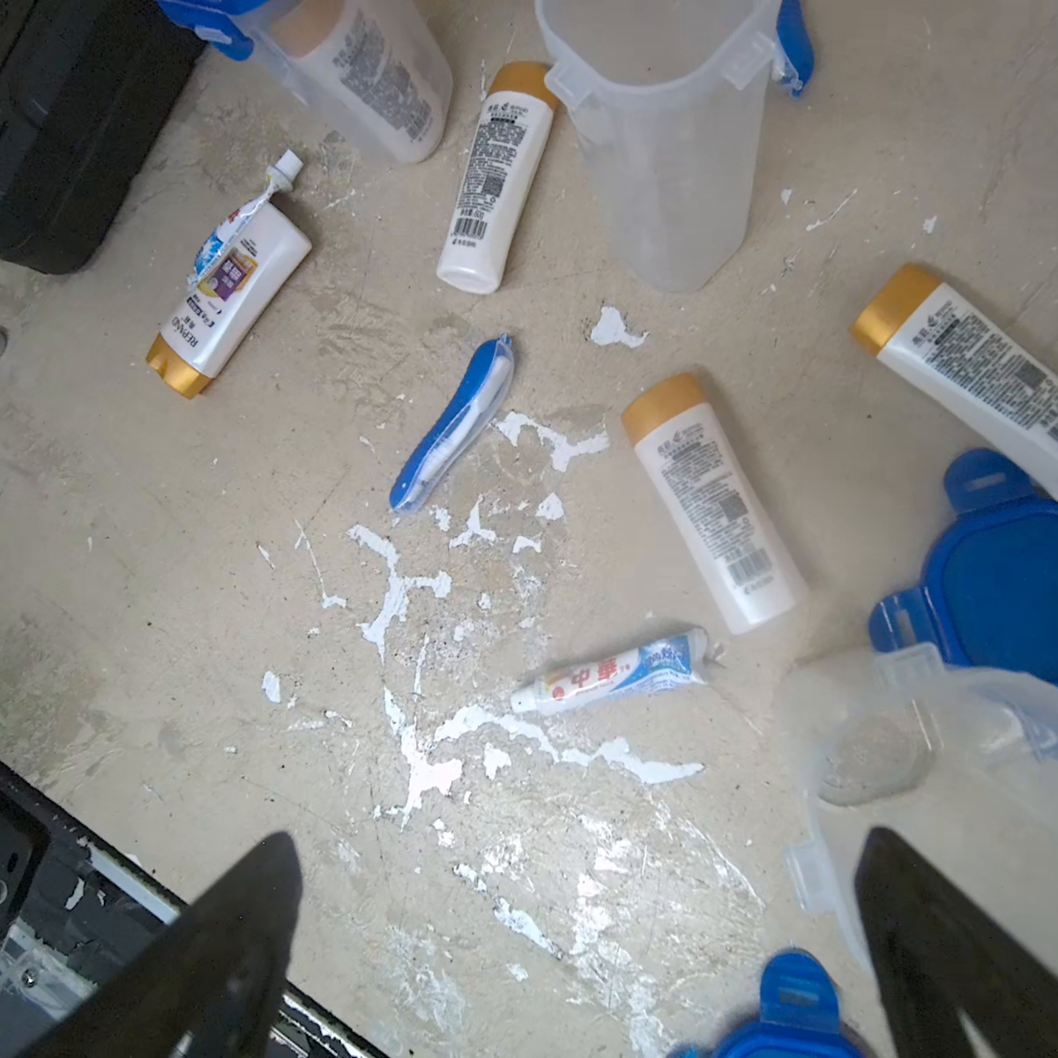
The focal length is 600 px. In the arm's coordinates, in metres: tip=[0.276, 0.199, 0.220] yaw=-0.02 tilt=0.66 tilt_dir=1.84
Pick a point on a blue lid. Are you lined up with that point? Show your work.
Blue lid: at (1039, 592)
Spot straight below the gripper: (666, 708)
Offset right in the picture ≈ 0.165 m
Offset up in the picture ≈ 0.053 m
Picture right, in the arm's axes = (cos(yaw), sin(yaw)) = (cos(-0.02), sin(-0.02)) = (1.000, -0.020)
Picture up, in the arm's axes = (-sin(yaw), cos(yaw)) = (0.020, 1.000)
Move = offset right × picture right + offset up × picture up = 0.165 × (1.000, -0.020) + 0.053 × (0.020, 1.000) = (0.166, 0.050) m
Goal = tip + move = (0.276, 0.199) + (0.166, 0.050) = (0.442, 0.249) m
Distance to move = √(0.166² + 0.050²) = 0.173 m
Lined up (within 0.02 m)? 0.173 ≥ 0.02, so no
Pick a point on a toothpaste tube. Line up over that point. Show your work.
Toothpaste tube: at (662, 666)
Spot straight below the gripper: (666, 708)
Offset right in the picture ≈ 0.000 m
Offset up in the picture ≈ 0.020 m
Picture right, in the arm's axes = (cos(yaw), sin(yaw)) = (cos(-0.02), sin(-0.02)) = (1.000, -0.020)
Picture up, in the arm's axes = (-sin(yaw), cos(yaw)) = (0.020, 1.000)
Move = offset right × picture right + offset up × picture up = 0.000 × (1.000, -0.020) + 0.020 × (0.020, 1.000) = (0.000, 0.020) m
Goal = tip + move = (0.276, 0.199) + (0.000, 0.020) = (0.276, 0.219) m
Distance to move = √(0.000² + 0.020²) = 0.02000 m
Lined up before the move (within 0.02 m)? 0.02000 ≥ 0.02, so no
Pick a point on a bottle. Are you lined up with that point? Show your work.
Bottle: at (921, 328)
Spot straight below the gripper: (666, 708)
Offset right in the picture ≈ 0.119 m
Offset up in the picture ≈ 0.163 m
Picture right, in the arm's axes = (cos(yaw), sin(yaw)) = (cos(-0.02), sin(-0.02)) = (1.000, -0.020)
Picture up, in the arm's axes = (-sin(yaw), cos(yaw)) = (0.020, 1.000)
Move = offset right × picture right + offset up × picture up = 0.119 × (1.000, -0.020) + 0.163 × (0.020, 1.000) = (0.122, 0.161) m
Goal = tip + move = (0.276, 0.199) + (0.122, 0.161) = (0.398, 0.360) m
Distance to move = √(0.122² + 0.161²) = 0.202 m
Lined up (within 0.02 m)? 0.202 ≥ 0.02, so no
